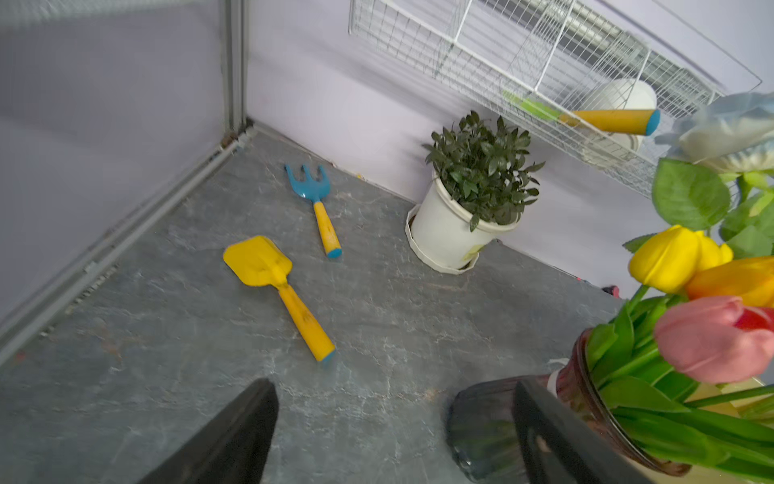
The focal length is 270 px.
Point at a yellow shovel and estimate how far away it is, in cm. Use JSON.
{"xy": [272, 272], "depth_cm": 35.8}
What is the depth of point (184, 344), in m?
0.300
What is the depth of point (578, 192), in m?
0.578
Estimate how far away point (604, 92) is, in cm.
37.4
